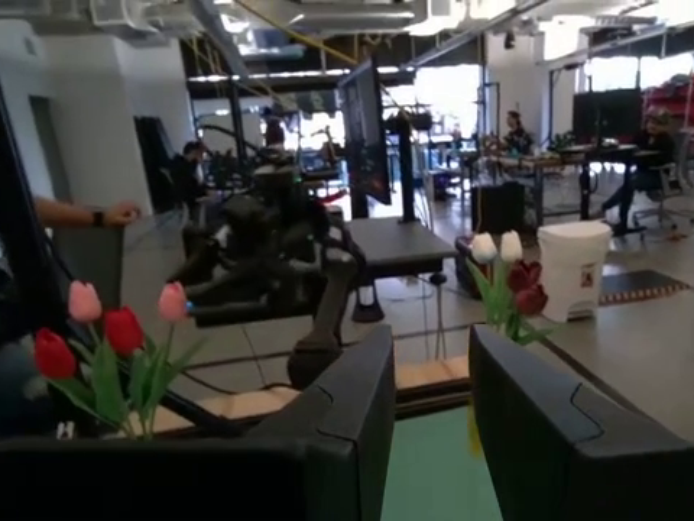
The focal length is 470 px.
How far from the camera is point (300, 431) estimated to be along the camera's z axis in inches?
2.37

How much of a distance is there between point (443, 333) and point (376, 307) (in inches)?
23.45

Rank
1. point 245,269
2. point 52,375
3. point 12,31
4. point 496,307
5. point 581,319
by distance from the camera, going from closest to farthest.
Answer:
point 52,375 → point 245,269 → point 496,307 → point 581,319 → point 12,31

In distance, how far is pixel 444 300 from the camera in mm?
3571

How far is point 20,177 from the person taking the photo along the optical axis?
0.633m

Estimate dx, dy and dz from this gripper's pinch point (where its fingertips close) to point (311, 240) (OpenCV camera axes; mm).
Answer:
(-71, -47, 584)

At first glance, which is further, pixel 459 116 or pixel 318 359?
pixel 459 116

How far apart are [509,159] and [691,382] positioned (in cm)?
343.9

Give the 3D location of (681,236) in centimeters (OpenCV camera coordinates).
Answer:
(343.0, -24.6, 446.7)

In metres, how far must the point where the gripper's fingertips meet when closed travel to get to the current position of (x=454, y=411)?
0.751

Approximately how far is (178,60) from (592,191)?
494.4 centimetres

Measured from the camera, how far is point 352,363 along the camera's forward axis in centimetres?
8.2

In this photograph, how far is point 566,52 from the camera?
5304 millimetres

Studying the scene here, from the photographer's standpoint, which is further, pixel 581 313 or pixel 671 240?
pixel 671 240

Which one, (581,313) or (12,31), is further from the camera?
(12,31)

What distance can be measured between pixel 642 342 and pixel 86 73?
244.20 inches

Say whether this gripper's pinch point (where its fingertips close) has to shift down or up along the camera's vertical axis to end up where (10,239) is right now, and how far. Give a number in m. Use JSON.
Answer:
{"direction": "up", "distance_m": 0.046}

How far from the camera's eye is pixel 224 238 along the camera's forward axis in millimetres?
619

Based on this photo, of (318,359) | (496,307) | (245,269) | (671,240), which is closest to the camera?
(245,269)

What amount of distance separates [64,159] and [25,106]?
0.651 meters

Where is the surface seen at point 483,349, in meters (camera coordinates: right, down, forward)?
(0.026, 0.017, 0.088)

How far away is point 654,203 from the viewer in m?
5.020

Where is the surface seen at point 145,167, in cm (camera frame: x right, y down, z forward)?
(-239.5, -111.6, 581.6)

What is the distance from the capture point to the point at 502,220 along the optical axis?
15.982ft

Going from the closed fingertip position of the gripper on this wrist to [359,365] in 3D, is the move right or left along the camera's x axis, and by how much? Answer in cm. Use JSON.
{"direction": "left", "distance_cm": 1.8}

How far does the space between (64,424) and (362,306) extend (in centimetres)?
278.7

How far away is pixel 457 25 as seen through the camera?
5.495 meters
